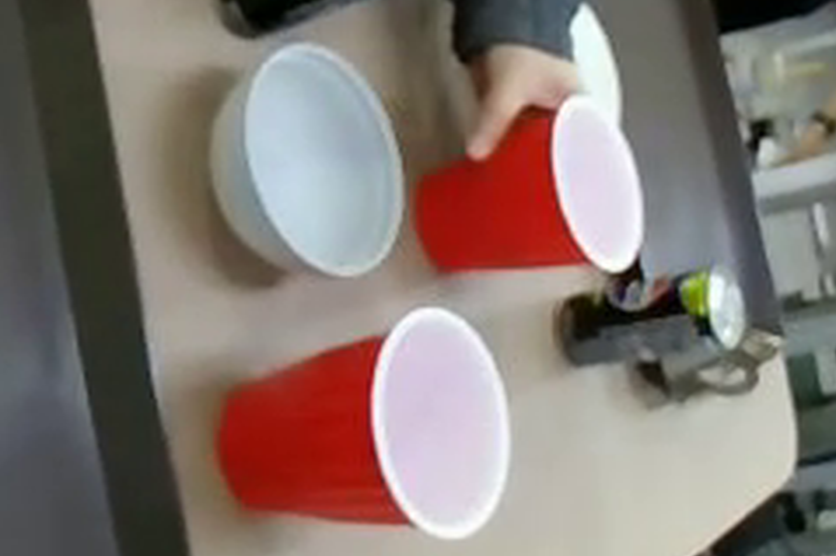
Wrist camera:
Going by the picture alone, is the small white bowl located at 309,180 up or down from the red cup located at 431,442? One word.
up
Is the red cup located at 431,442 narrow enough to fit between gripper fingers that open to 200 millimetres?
yes
